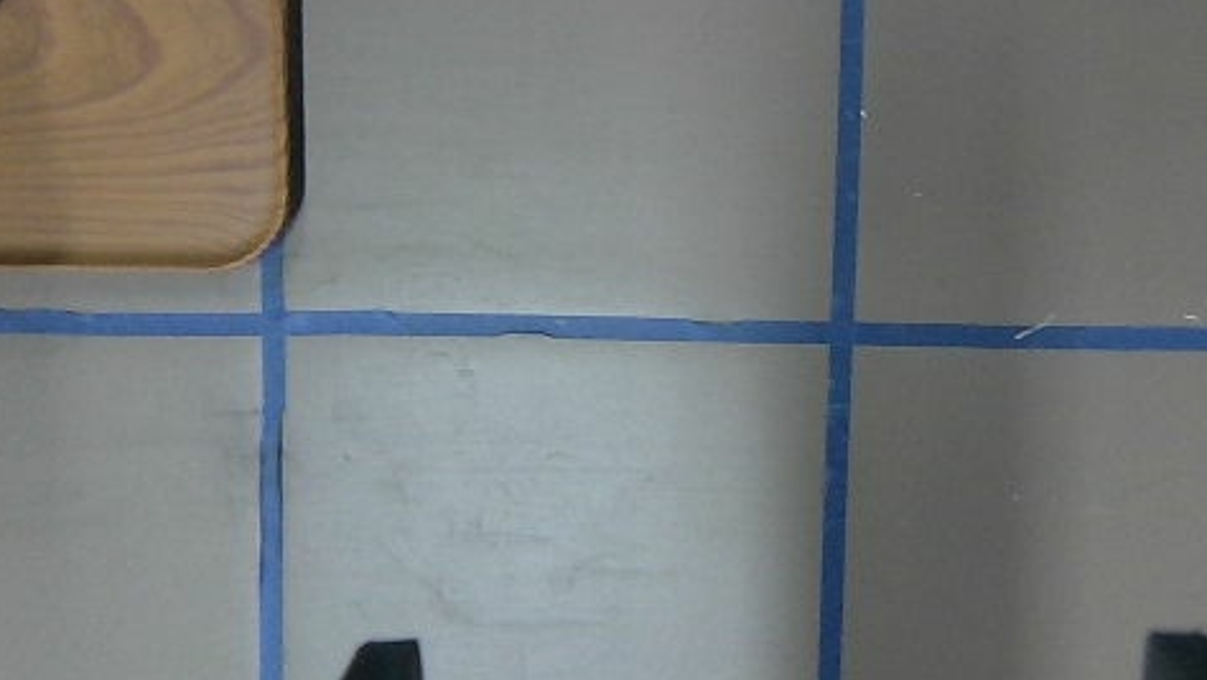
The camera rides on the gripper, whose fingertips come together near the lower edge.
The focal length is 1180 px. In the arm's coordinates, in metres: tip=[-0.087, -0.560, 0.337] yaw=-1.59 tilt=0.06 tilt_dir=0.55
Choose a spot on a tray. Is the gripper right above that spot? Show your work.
Tray: pixel (118, 31)
Where the gripper would land: (741, 334)
Error right in the image: about -0.259 m
Error up in the image: about 0.129 m
Image right, in the arm's axes = (cos(yaw), sin(yaw)) = (cos(-1.59), sin(-1.59)) = (-0.019, -1.000)
Image up, in the arm's axes = (-sin(yaw), cos(yaw)) = (1.000, -0.019)
Move = error right * image right + error up * image up = -0.259 * (-0.019, -1.000) + 0.129 * (1.000, -0.019) = (0.134, 0.257) m
Target = tip + move = (-0.087, -0.560) + (0.134, 0.257) = (0.047, -0.303) m
Distance to move = sqrt(0.134^2 + 0.257^2) = 0.290 m
Lined up (within 0.02 m)? 0.290 >= 0.02, so no
